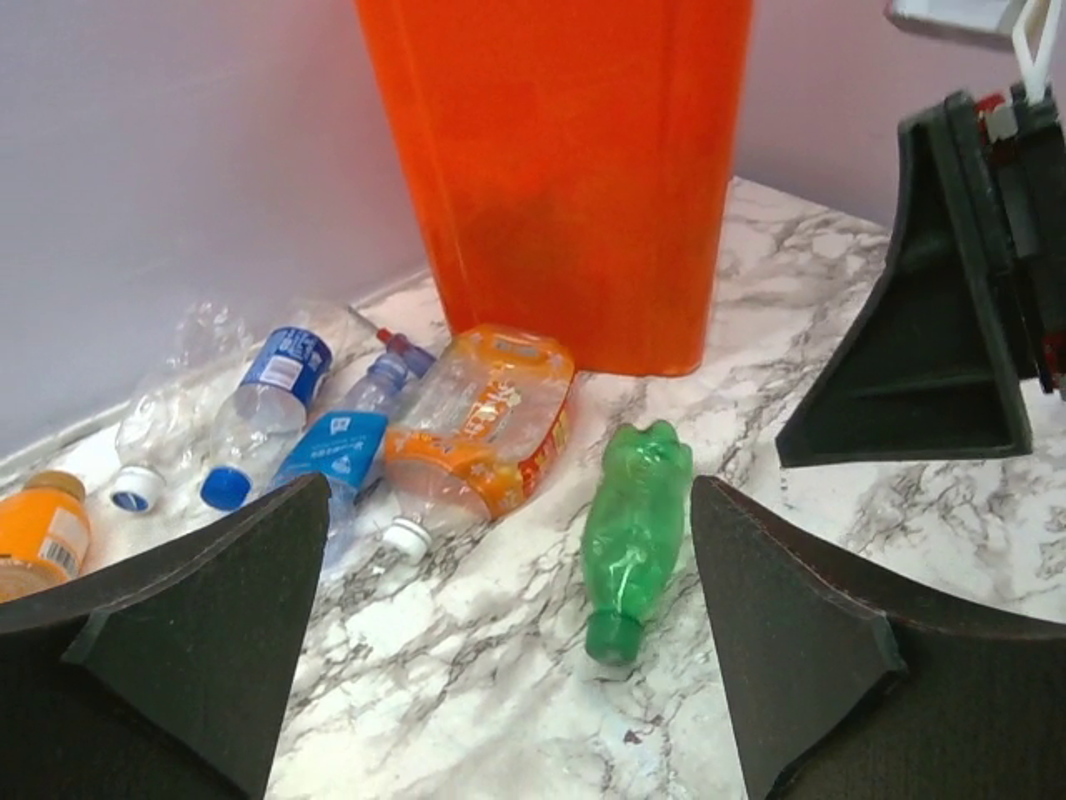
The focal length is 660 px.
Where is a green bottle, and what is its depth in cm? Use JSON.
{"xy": [635, 525], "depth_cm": 37.9}
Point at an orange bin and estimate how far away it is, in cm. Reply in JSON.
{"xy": [563, 125], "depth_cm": 42.7}
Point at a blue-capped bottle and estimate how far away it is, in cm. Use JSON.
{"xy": [260, 420], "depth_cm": 51.8}
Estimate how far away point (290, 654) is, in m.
0.13
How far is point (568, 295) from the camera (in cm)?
52.4
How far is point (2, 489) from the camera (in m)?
0.54
